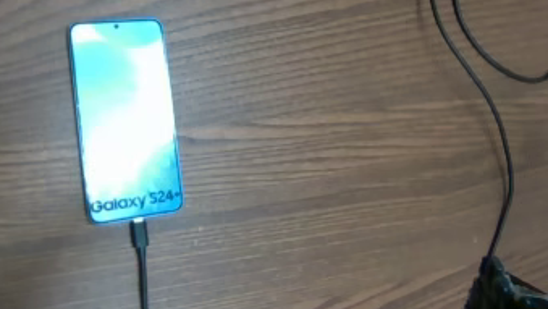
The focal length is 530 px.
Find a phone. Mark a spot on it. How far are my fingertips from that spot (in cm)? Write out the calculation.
Where the fingertips would meet: pixel (221, 294), depth ≈ 9.5 cm
Phone: pixel (118, 49), depth ≈ 41.6 cm
Forward = object depth - fingertip depth = 41.6 - 9.5 = 32.1 cm
Right of the fingertips ≈ -8.4 cm
Down from the fingertips ≈ -8.0 cm
Straight-line distance = √(forward² + right² + down²) = √(32.1² + (-8.4)² + (-8.0)²) = 34.1 cm
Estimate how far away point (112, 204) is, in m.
0.404
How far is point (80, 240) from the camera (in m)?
0.403
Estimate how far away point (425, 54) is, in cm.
52.6
